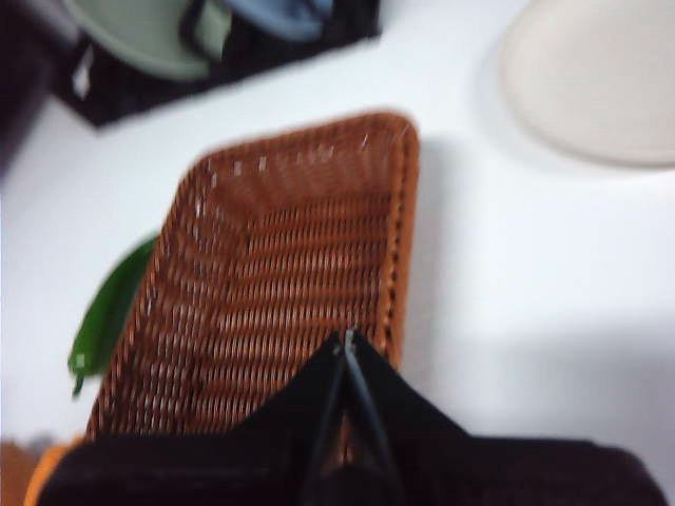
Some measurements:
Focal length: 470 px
the basket at pixel <277, 277> camera distance (centimetres): 34.8
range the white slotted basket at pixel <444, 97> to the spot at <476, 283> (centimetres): not in the image
